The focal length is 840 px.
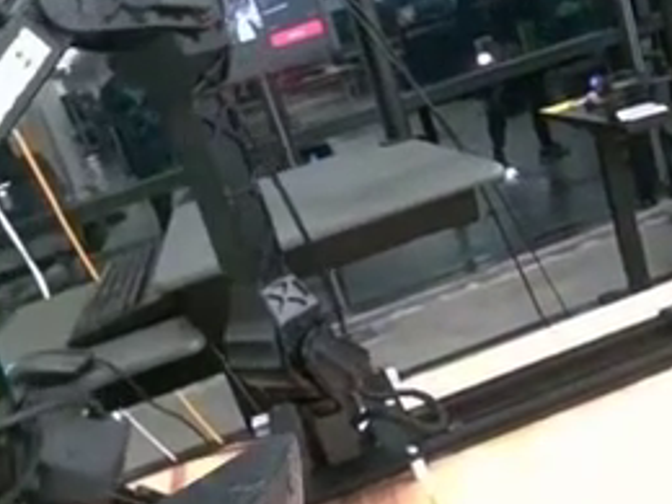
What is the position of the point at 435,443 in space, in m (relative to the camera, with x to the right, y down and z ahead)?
(0.086, 0.164, 0.701)

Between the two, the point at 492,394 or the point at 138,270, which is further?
the point at 138,270

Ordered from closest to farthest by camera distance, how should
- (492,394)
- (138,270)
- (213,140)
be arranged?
1. (213,140)
2. (492,394)
3. (138,270)

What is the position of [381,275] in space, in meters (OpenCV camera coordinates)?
(0.216, 0.109, 3.778)

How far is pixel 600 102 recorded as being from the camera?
105.14 inches

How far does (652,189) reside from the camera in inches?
150.27

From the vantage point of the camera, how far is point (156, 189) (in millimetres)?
3659

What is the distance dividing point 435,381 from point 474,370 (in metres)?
0.041

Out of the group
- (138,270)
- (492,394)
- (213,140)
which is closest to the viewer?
(213,140)

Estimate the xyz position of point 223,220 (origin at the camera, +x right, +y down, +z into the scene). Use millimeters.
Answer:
(-80, -22, 642)

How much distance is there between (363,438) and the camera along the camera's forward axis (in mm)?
700

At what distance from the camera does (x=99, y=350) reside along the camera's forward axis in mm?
1137

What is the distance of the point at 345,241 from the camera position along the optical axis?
105.5cm

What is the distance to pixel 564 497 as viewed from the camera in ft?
1.888

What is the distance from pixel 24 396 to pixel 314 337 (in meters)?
0.225

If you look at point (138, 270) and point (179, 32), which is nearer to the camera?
point (179, 32)

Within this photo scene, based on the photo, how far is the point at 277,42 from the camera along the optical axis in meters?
1.134

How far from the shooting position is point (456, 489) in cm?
63.8

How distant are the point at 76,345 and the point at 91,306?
15.5 centimetres

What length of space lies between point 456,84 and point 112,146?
1.458 meters

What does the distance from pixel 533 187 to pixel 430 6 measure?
0.902 meters

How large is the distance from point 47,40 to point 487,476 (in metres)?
0.430
